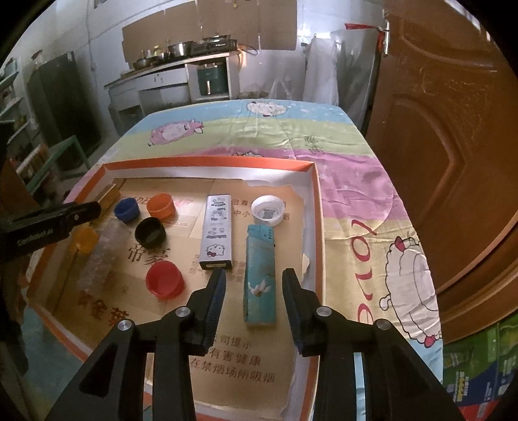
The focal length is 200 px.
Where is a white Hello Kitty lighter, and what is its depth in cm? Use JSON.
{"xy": [216, 232], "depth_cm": 16.4}
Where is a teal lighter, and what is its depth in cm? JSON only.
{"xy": [261, 275], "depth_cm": 14.2}
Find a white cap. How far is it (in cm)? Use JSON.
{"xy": [268, 210], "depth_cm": 18.3}
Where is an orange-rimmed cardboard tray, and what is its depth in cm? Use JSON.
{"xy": [316, 207], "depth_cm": 16.7}
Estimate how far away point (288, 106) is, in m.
0.398
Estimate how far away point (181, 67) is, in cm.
111.0
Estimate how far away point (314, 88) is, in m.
1.024
